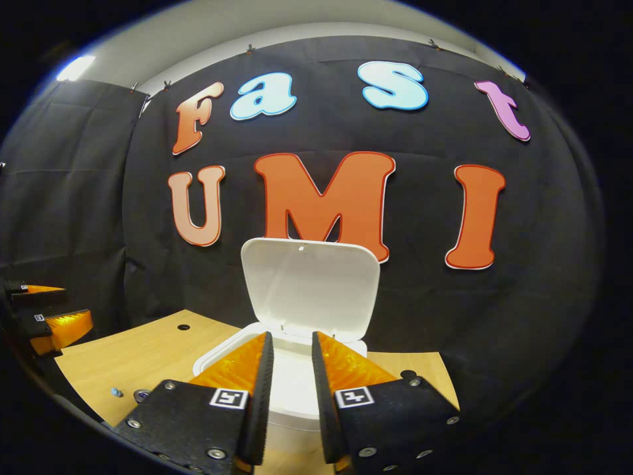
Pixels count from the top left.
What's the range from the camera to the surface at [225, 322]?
67.8 centimeters.
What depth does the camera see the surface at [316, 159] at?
49.5 centimeters.
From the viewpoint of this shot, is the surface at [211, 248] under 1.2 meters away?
Yep.
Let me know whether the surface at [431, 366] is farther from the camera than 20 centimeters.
Yep.
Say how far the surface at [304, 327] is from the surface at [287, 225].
30.5 centimeters.
